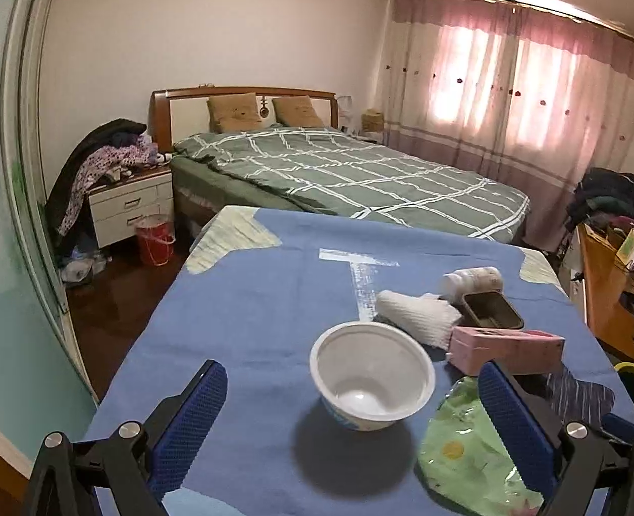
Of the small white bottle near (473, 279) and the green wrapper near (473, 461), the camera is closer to the green wrapper.
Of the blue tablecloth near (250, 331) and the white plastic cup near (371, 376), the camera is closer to the white plastic cup.
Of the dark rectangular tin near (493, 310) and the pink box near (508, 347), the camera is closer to the pink box.
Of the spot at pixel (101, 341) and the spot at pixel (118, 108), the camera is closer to the spot at pixel (101, 341).
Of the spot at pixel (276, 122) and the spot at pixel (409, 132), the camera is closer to the spot at pixel (276, 122).
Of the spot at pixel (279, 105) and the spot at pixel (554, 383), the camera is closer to the spot at pixel (554, 383).
